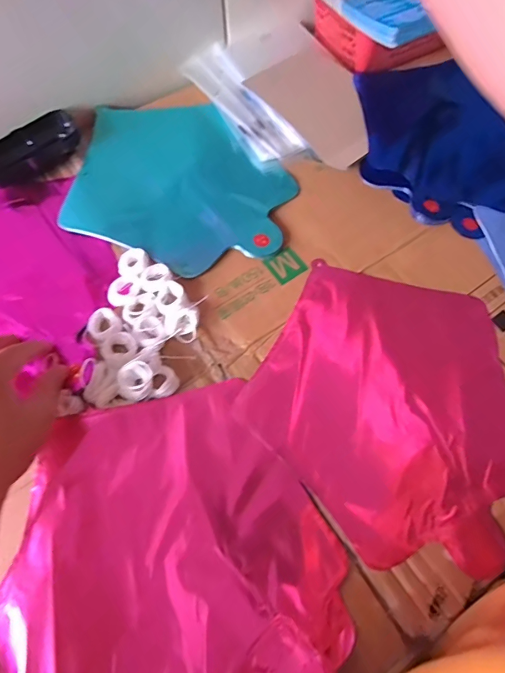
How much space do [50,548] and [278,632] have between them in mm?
171

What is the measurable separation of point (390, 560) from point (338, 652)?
0.224 ft

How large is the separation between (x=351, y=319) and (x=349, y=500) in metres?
0.152

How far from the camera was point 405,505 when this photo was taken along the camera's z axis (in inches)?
13.05

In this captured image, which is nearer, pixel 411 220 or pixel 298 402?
pixel 298 402

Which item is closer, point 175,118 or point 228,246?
point 228,246

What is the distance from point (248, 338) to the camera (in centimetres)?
37.5

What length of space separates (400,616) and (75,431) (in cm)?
27.8

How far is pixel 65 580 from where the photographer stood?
31.2 cm

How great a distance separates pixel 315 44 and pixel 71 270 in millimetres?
442

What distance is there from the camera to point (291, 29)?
21.24 inches

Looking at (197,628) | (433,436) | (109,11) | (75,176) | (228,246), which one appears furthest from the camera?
(109,11)

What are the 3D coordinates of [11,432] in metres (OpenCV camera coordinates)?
(-0.158, 0.062, 0.288)

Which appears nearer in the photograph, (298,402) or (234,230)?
(298,402)

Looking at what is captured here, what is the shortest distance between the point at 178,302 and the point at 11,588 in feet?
0.785

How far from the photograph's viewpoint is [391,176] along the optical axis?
1.382 ft

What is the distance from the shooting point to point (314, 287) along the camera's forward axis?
39.0 cm

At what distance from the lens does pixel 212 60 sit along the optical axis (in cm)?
50.8

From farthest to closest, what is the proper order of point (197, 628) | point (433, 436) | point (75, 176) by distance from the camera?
1. point (75, 176)
2. point (433, 436)
3. point (197, 628)

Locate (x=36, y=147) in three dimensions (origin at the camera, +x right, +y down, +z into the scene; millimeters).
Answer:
(-243, -214, 471)

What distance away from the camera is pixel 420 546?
0.320 m

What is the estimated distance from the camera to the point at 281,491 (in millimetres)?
331

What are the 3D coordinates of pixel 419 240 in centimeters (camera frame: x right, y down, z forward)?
(16.9, -9.8, 41.1)
